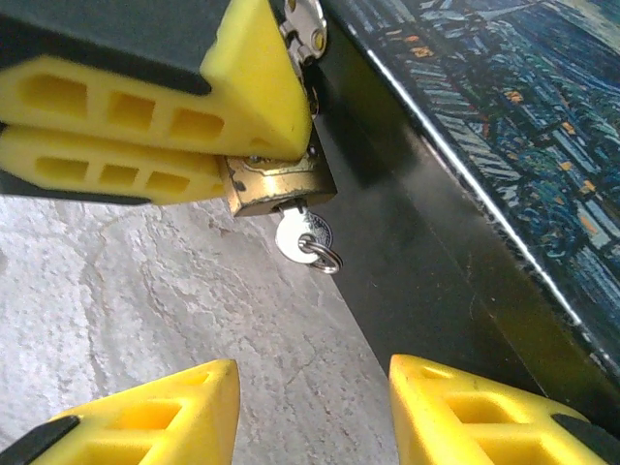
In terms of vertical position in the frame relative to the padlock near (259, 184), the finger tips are further down.
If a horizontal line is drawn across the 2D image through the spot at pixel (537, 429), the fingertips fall above it.
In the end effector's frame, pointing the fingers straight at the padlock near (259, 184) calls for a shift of 1.4 cm to the left and 4.3 cm up.
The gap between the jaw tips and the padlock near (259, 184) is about 4.9 cm.
